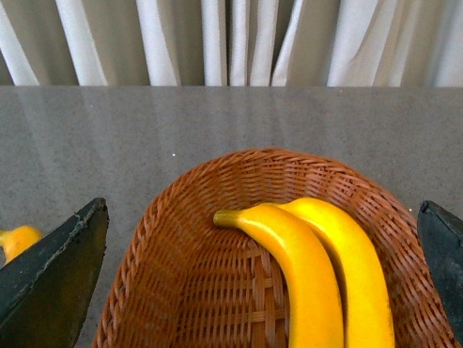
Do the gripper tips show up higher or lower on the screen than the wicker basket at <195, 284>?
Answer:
higher
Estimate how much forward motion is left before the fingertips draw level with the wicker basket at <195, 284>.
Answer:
13.6 cm
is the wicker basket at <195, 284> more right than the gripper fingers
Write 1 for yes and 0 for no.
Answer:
0
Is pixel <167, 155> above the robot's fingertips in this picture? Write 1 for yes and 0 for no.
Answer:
1
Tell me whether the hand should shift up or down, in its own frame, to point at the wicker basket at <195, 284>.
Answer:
down
